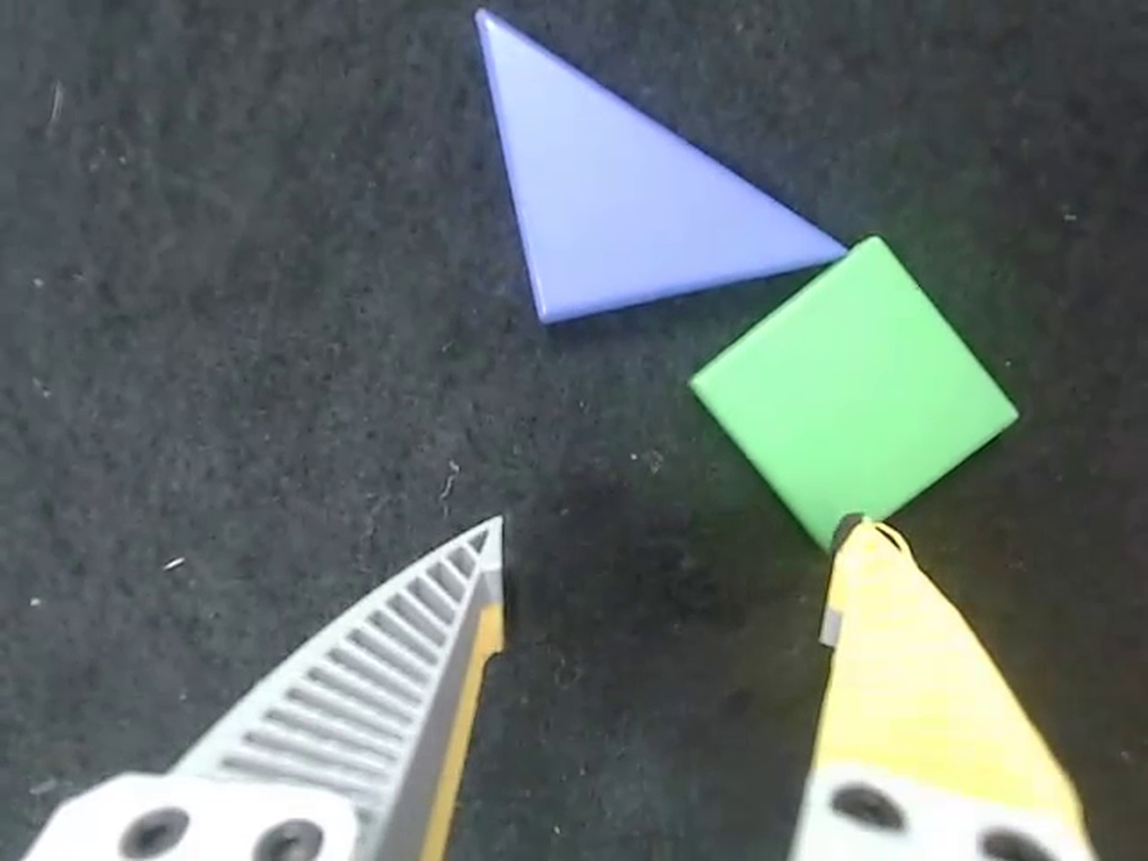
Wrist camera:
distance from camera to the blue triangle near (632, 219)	0.13 m
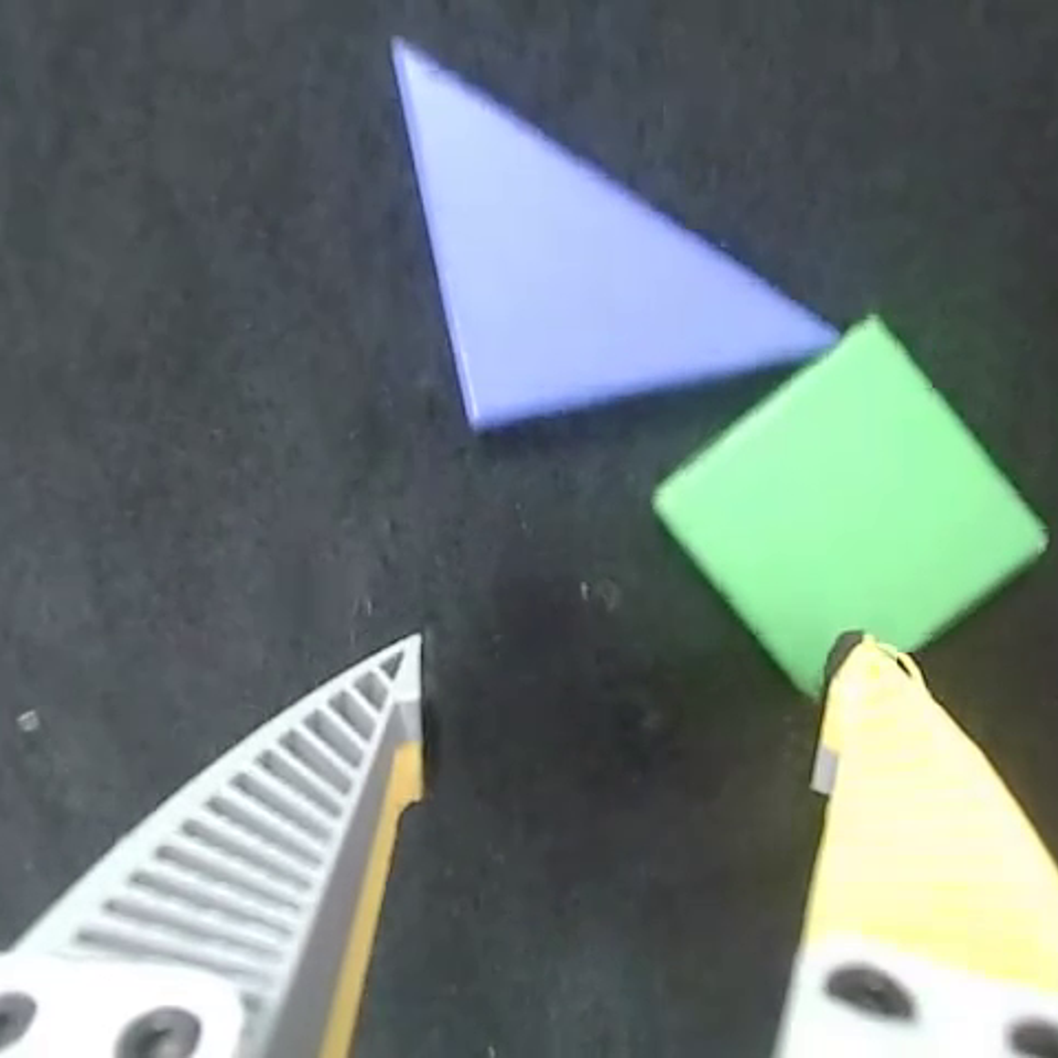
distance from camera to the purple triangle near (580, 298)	0.13 m
